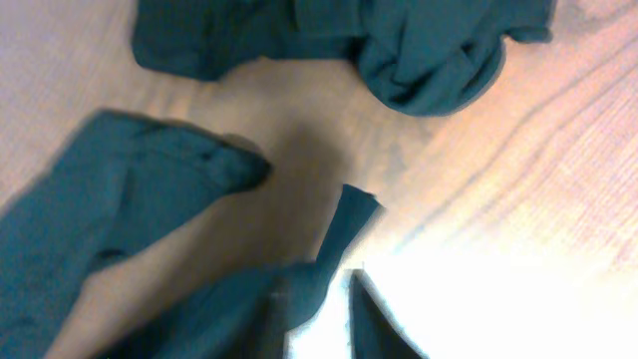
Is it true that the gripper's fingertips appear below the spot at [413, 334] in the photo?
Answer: No.
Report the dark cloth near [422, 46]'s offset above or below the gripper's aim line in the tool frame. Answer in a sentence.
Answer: The up/down move of the end effector in its own frame that lines it up with the dark cloth near [422, 46] is 0.06 meters up.
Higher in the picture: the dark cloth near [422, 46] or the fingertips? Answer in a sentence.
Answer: The dark cloth near [422, 46] is higher in the picture.
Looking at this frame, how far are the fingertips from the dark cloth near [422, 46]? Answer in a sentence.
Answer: The straight-line distance between the gripper tips and the dark cloth near [422, 46] is 0.20 meters.
